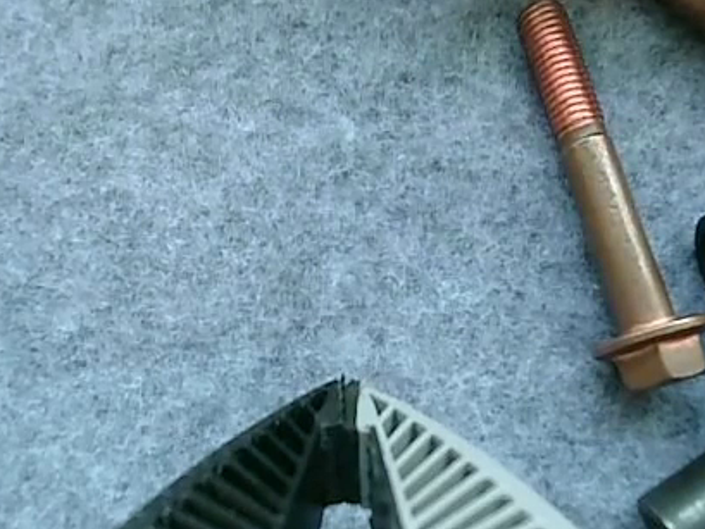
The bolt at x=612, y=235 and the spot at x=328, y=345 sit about 5 centimeters from each other.
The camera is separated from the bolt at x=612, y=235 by 13 centimeters.
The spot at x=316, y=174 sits 14 centimeters from the camera.
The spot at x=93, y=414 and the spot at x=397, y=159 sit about 7 centimeters from each other.
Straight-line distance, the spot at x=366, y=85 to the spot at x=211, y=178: 3 centimeters.
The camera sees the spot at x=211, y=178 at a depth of 14 centimeters.
